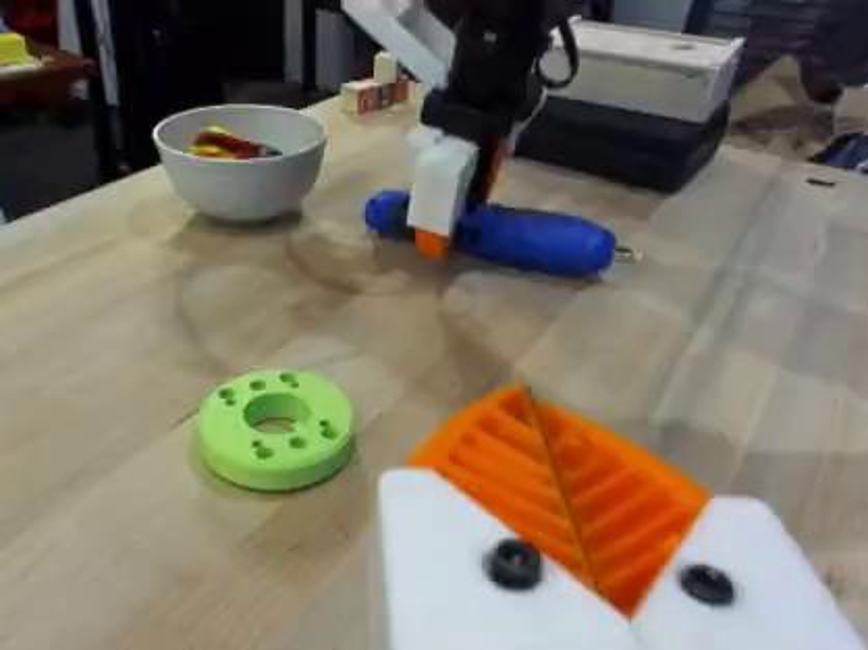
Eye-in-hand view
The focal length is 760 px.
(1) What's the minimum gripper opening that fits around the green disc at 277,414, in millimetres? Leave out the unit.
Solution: 83
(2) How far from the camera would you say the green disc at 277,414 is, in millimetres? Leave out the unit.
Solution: 447
